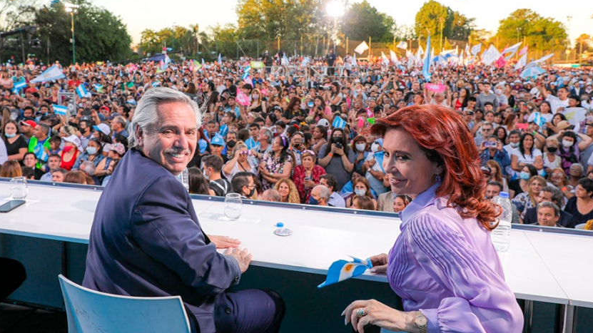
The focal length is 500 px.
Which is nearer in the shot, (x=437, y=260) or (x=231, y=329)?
(x=437, y=260)

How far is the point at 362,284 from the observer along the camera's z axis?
283 centimetres

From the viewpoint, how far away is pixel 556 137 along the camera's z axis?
23.6ft

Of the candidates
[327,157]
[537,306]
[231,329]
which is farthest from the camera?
[327,157]

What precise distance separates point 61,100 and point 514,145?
1279cm

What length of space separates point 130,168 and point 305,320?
64.8 inches

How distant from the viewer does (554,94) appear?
15.3 m

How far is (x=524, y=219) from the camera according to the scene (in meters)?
5.26

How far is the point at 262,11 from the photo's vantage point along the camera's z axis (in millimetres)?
44995

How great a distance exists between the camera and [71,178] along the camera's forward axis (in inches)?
201

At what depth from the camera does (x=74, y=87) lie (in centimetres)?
1473

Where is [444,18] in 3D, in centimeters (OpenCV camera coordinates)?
(1757, -1765, 6010)

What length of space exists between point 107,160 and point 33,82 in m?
8.29

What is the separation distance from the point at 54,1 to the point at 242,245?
151 ft

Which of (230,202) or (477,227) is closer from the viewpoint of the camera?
(477,227)

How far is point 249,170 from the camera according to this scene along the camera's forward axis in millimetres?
6424

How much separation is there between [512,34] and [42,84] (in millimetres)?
61521

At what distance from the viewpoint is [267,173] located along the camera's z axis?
21.2 feet

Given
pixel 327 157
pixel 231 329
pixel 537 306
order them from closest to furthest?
pixel 231 329 < pixel 537 306 < pixel 327 157

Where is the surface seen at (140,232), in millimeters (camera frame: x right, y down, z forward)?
(-489, 209, 1579)

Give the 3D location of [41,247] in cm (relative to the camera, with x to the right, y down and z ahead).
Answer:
(-178, 57, 350)

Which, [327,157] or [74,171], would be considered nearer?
[74,171]

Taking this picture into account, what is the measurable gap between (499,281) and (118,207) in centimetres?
115
